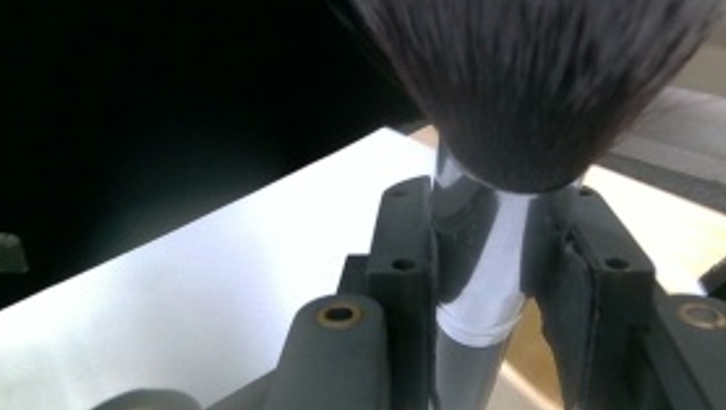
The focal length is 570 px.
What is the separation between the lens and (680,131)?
149.3 cm

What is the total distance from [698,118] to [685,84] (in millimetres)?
100

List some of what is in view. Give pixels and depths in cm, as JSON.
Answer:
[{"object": "makeup brush", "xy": [497, 124], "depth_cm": 6.9}]

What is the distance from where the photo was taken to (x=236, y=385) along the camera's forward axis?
387 millimetres

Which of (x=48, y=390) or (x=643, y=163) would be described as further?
(x=643, y=163)

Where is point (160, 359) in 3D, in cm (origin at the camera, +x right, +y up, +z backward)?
(-14.1, -10.9, -42.6)

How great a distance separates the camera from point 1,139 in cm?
80.3

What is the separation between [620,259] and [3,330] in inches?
21.44

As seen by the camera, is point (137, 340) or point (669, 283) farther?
point (137, 340)

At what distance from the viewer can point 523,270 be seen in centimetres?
8.7

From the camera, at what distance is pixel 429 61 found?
0.07m

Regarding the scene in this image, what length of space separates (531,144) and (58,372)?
18.08 inches

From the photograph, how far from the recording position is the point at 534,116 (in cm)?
6.7

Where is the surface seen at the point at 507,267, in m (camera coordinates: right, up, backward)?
(0.023, -0.010, -0.087)

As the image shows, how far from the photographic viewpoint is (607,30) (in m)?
0.06

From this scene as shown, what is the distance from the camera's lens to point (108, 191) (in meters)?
0.89

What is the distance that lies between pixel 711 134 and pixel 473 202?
1.64m

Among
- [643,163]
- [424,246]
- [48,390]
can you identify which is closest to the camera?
[424,246]
